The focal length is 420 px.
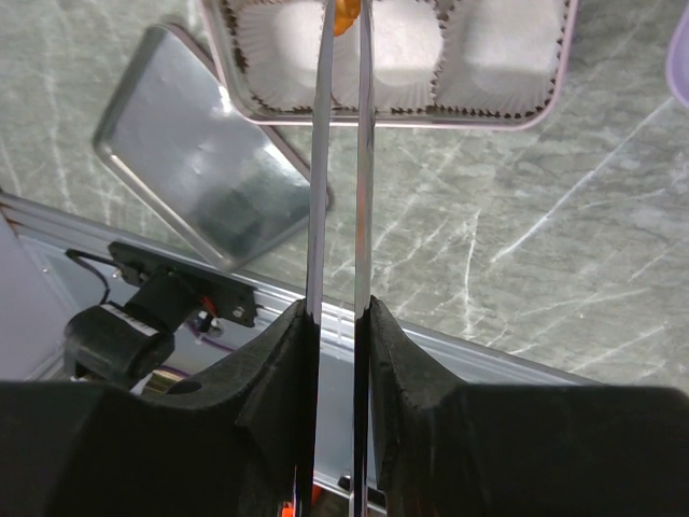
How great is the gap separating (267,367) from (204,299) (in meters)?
0.45

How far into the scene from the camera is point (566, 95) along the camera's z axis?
0.775ft

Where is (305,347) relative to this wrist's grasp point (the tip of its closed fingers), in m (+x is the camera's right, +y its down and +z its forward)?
(-0.009, 0.009, -0.020)

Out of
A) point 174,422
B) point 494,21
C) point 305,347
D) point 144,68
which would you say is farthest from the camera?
point 144,68

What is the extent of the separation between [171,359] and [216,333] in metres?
0.17

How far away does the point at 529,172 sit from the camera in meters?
0.27

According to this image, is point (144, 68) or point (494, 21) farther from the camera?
point (144, 68)

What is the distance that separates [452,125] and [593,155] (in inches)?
4.00

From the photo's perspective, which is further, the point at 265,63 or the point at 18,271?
the point at 18,271

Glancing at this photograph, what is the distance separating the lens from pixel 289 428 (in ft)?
0.35

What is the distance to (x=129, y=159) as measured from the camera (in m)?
0.41

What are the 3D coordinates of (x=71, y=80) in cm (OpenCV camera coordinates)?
(-24.8, -15.6, 37.0)

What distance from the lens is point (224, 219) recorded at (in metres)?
0.42

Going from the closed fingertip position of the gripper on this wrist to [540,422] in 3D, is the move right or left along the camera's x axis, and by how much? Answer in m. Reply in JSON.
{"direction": "right", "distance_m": 0.019}

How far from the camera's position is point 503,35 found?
0.727 ft

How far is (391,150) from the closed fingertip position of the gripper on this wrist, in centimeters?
18.0

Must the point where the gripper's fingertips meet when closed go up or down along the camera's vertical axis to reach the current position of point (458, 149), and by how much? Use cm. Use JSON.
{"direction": "up", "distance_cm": 9.0}

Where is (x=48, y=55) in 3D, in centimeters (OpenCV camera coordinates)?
(-26.1, -17.3, 36.0)

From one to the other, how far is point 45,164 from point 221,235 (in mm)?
227

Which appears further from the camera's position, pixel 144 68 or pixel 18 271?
pixel 18 271

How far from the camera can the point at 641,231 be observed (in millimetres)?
271

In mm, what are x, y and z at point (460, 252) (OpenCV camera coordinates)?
(86, -3, 337)

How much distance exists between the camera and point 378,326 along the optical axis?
114 millimetres

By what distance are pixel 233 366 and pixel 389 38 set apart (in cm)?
22.2

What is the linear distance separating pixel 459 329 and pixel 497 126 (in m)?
0.23

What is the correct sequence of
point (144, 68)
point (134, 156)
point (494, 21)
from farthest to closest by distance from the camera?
point (134, 156) → point (144, 68) → point (494, 21)

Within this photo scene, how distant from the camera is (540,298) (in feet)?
1.10
